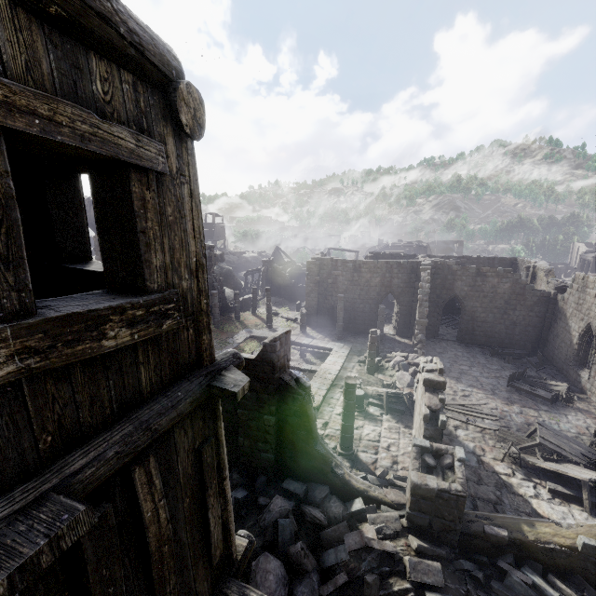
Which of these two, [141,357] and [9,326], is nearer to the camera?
[9,326]

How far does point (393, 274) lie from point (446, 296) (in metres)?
4.75

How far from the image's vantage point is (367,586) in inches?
276

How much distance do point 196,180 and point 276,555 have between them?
9.57 meters

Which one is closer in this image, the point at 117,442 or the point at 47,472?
the point at 47,472

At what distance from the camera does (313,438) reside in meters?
9.58

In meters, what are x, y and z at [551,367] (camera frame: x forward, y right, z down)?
(21.31, 18.15, 4.96)

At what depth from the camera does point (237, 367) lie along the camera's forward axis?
3.47m

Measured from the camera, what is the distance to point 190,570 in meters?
3.08

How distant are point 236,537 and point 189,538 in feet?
5.04

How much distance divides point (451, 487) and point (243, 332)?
20.7 metres

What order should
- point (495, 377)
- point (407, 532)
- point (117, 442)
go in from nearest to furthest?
point (117, 442)
point (407, 532)
point (495, 377)

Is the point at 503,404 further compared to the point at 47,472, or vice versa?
the point at 503,404

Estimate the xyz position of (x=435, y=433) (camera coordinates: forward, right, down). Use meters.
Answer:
(9.95, 4.59, 4.53)

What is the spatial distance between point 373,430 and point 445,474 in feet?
19.0

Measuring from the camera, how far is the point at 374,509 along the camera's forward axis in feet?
28.9

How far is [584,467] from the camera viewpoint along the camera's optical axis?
1206 centimetres

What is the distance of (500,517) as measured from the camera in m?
8.48

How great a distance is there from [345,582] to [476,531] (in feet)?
13.1

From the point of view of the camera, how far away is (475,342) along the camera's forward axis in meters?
25.4

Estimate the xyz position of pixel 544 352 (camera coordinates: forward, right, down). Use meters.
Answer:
(23.22, 19.19, 4.24)

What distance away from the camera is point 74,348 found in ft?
5.73

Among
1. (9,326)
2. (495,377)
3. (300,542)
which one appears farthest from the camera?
(495,377)
